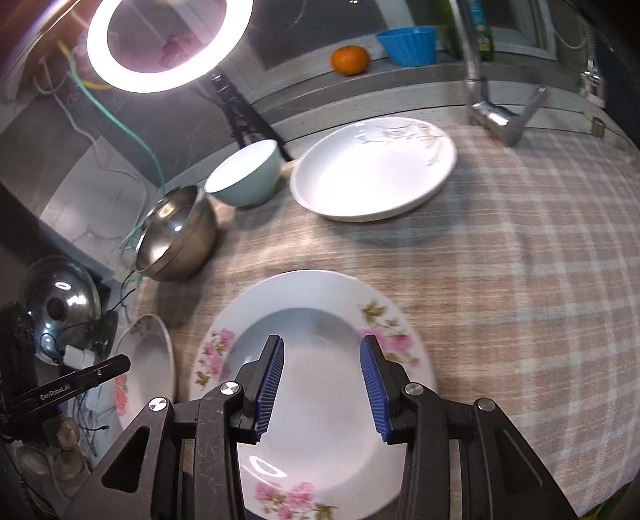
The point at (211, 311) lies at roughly 26.4cm from the camera.
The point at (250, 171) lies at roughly 25.8cm from the camera.
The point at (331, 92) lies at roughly 35.7cm from the camera.
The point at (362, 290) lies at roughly 17.0cm from the camera.
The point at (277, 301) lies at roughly 20.0cm from the camera.
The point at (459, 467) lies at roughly 10.6cm from the camera.
